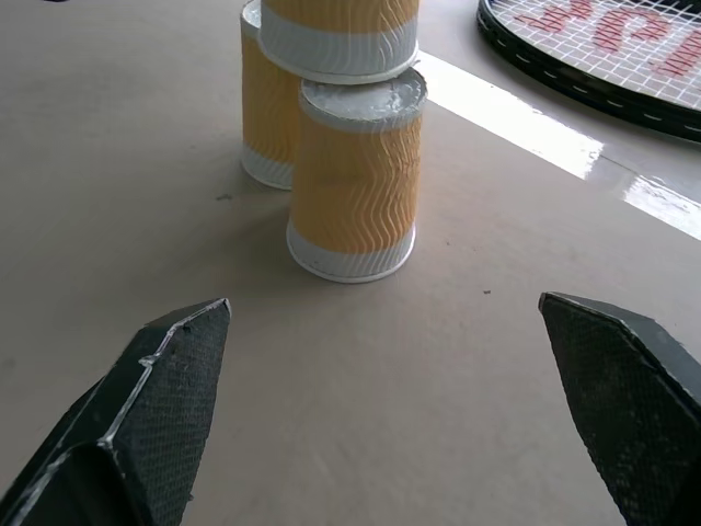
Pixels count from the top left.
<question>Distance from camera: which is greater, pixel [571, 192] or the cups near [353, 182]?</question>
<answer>pixel [571, 192]</answer>
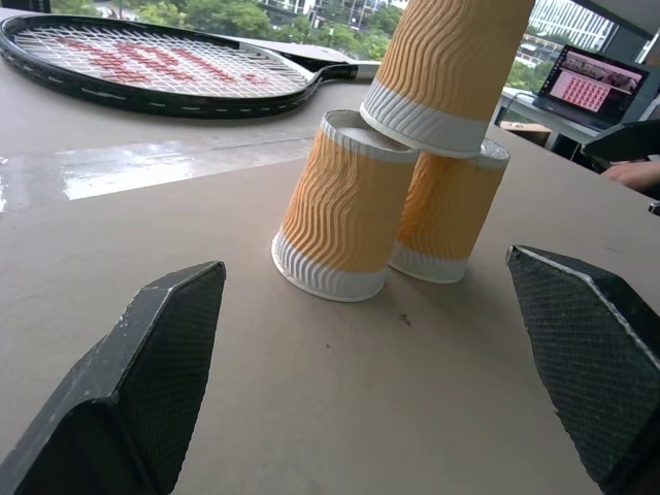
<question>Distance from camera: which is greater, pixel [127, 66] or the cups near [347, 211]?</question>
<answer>pixel [127, 66]</answer>
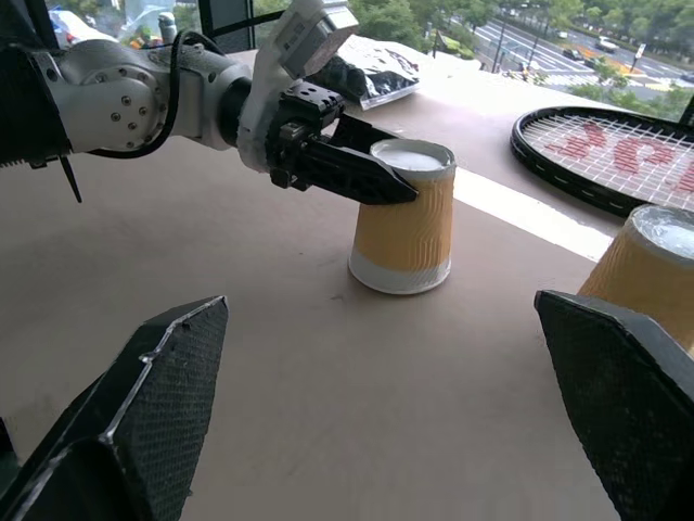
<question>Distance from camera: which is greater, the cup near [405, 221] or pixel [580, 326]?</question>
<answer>the cup near [405, 221]</answer>
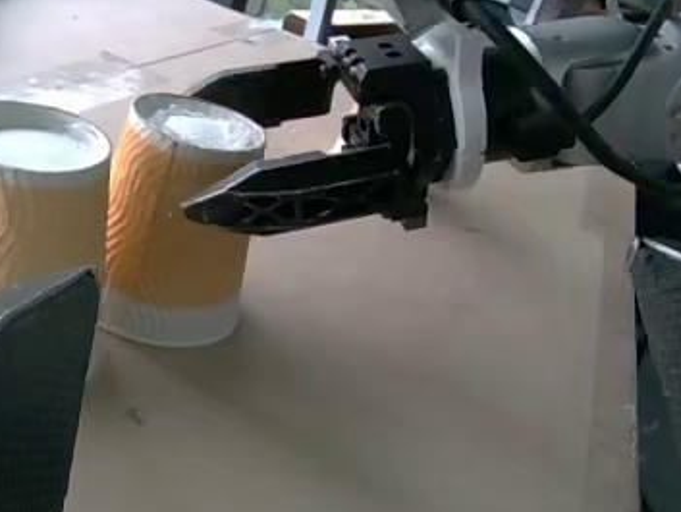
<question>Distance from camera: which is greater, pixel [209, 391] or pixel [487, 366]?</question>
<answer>pixel [487, 366]</answer>
